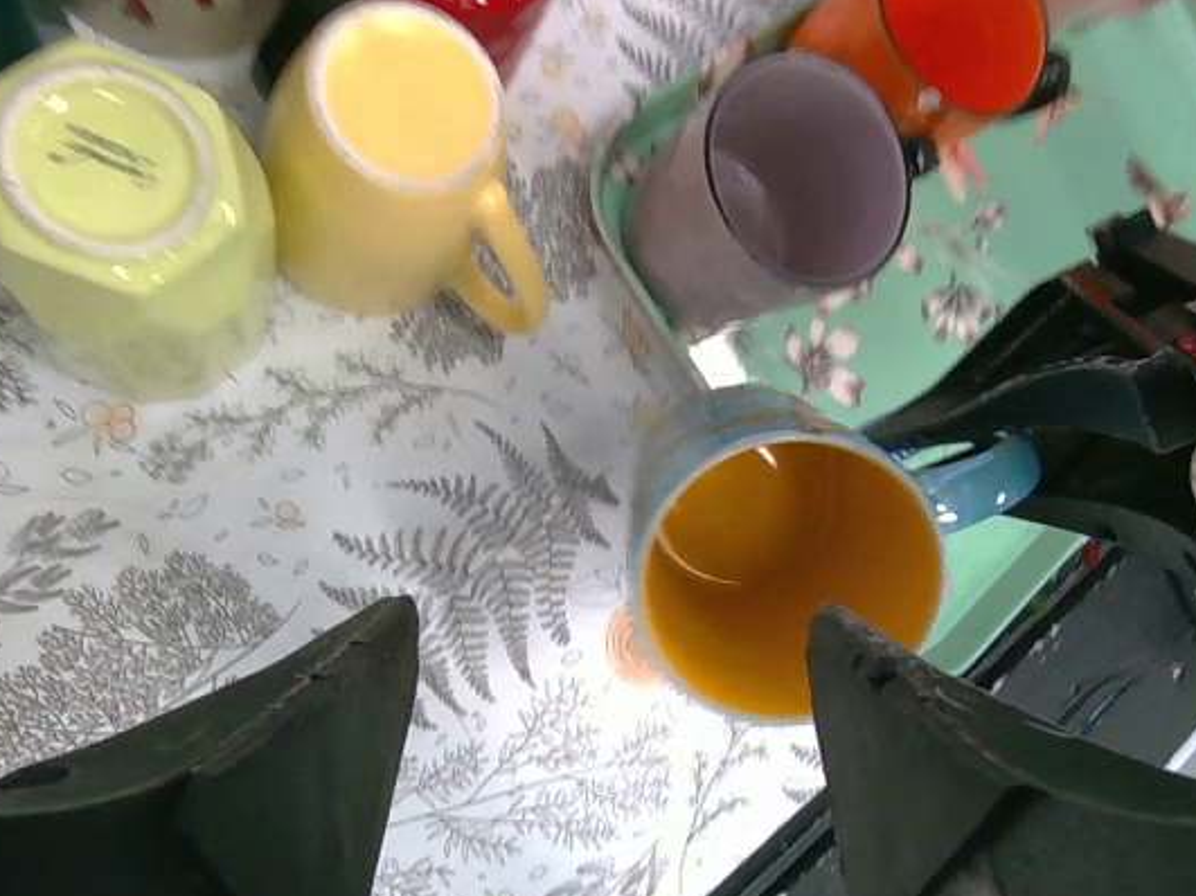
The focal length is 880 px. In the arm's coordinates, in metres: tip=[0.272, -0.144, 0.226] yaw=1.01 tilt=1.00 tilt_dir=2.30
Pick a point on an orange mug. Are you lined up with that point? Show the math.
Orange mug: at (942, 34)
Where the gripper would land if it went straight down: (398, 592)
Error right in the image ≈ 0.228 m
Error up in the image ≈ 0.257 m
Image right, in the arm's axes = (cos(yaw), sin(yaw)) = (cos(1.01), sin(1.01)) = (0.532, 0.847)
Image up, in the arm's axes = (-sin(yaw), cos(yaw)) = (-0.847, 0.532)
Move = error right · image right + error up · image up = 0.228 · (0.532, 0.847) + 0.257 · (-0.847, 0.532) = (-0.096, 0.330) m
Target = tip + move = (0.272, -0.144) + (-0.096, 0.330) = (0.176, 0.186) m
Distance to move = √((-0.096)² + 0.330²) = 0.344 m
Lined up (within 0.02 m)? 0.344 ≥ 0.02, so no
